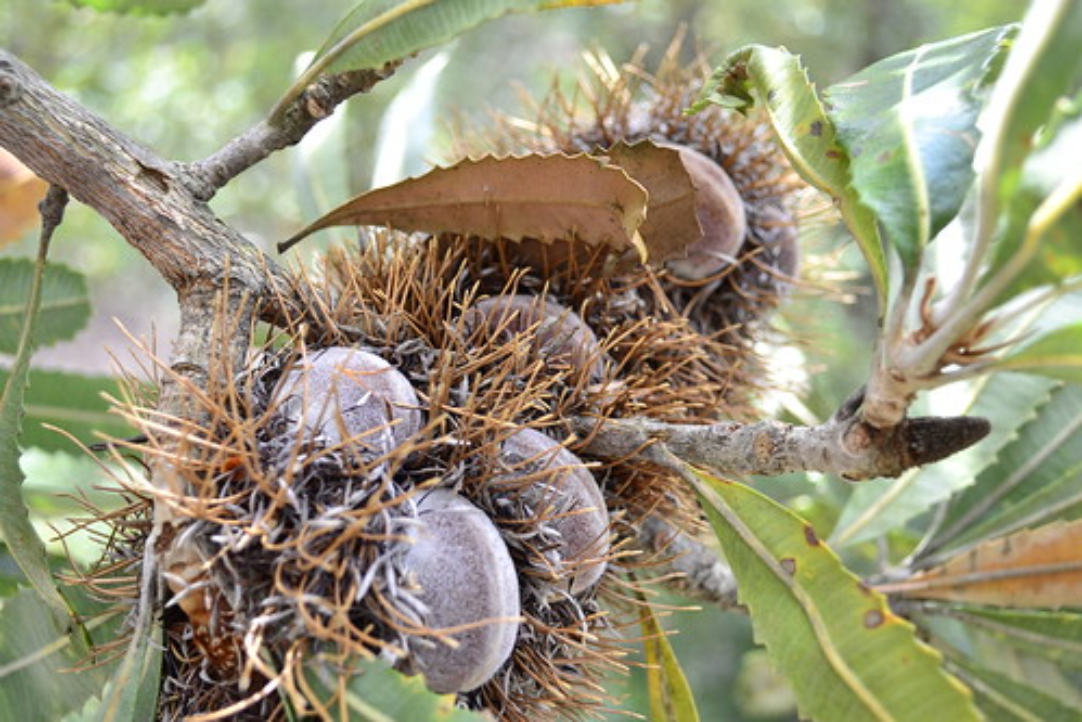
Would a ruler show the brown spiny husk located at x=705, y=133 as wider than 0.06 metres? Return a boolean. true
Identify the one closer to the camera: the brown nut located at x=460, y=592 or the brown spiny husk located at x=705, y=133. the brown nut
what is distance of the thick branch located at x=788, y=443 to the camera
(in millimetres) ~300 millimetres
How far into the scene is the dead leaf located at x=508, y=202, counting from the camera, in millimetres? ~326 millimetres
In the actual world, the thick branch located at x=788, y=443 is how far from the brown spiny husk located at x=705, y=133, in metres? ~0.123 metres
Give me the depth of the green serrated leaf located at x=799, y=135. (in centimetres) ~31.2 centimetres
